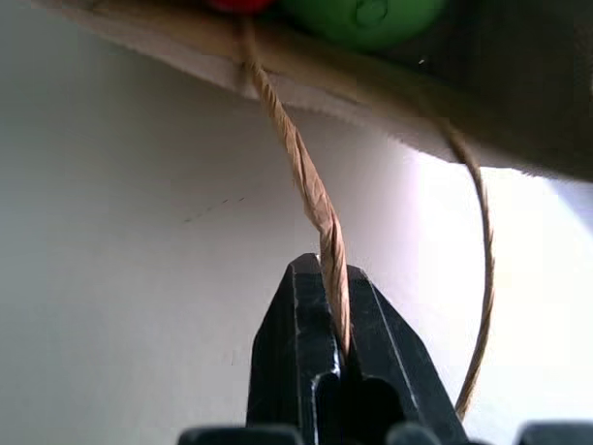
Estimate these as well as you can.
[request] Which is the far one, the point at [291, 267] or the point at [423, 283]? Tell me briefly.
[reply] The point at [423, 283] is further.
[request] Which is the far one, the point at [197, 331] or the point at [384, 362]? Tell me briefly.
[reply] The point at [197, 331] is further.
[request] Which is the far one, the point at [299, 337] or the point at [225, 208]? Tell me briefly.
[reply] The point at [225, 208] is further.
